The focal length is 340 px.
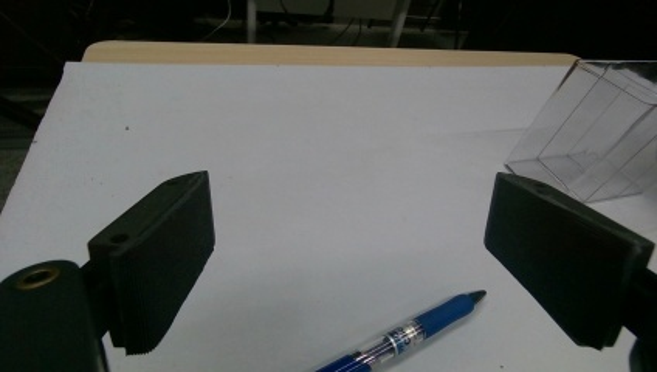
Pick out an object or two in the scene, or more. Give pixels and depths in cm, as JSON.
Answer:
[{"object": "blue pen", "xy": [411, 334], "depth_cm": 17.6}]

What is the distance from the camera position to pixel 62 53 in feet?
3.807

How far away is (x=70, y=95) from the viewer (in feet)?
0.928

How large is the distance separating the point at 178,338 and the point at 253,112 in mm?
202

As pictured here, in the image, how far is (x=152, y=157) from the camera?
249 millimetres

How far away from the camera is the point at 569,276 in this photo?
78 millimetres

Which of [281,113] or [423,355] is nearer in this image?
[423,355]

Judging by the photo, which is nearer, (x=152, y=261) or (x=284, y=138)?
(x=152, y=261)

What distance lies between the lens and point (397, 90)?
14.99 inches

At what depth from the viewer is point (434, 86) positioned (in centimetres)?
40.3

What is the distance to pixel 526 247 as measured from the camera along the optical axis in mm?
91

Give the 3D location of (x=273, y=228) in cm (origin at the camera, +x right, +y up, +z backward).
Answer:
(-3.6, -2.8, -22.2)

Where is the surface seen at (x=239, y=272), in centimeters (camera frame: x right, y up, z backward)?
(-5.2, -5.0, -19.6)

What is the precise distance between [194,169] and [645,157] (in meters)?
0.344

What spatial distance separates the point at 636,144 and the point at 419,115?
0.571ft

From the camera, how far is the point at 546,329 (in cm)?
20.1

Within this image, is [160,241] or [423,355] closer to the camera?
[160,241]

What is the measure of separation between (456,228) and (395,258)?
5.8 cm
